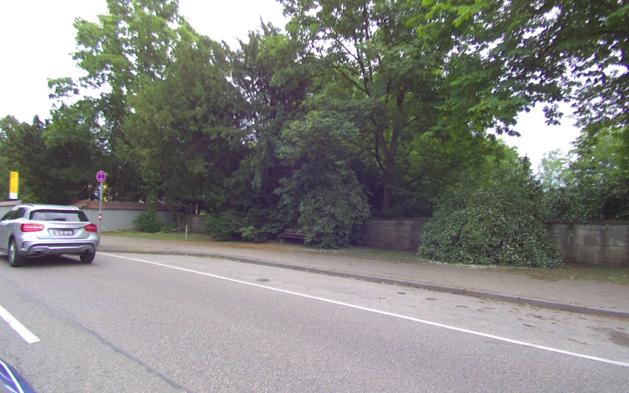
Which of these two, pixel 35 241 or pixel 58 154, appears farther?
pixel 58 154

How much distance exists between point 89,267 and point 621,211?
52.0 feet

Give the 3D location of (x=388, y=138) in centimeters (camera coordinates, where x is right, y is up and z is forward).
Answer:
(390, 298, 1954)

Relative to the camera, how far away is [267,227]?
17472mm

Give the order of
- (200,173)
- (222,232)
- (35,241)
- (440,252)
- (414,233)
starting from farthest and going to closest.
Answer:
(200,173), (222,232), (414,233), (440,252), (35,241)

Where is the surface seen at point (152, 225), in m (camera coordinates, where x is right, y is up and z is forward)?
(-10.56, -1.87, 23.89)

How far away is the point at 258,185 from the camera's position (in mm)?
15233

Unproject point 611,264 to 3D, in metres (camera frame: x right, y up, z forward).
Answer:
(8.74, -1.95, 11.04)

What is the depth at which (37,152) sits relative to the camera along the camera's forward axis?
24.2 meters

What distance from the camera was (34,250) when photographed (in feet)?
25.3

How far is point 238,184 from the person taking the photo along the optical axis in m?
17.7

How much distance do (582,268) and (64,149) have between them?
26.7m

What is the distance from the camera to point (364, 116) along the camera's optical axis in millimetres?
11458

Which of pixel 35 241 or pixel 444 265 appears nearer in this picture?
pixel 35 241

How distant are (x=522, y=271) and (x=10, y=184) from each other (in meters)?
47.5

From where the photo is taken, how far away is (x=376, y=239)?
1613cm

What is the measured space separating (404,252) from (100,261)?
9999 millimetres

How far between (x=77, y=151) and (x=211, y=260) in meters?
18.4

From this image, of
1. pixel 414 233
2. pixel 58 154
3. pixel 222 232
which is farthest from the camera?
pixel 58 154

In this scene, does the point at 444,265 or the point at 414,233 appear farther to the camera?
the point at 414,233

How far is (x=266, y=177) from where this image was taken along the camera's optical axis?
18.8 metres

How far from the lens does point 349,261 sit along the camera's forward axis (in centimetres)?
1154

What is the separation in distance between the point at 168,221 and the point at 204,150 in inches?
415
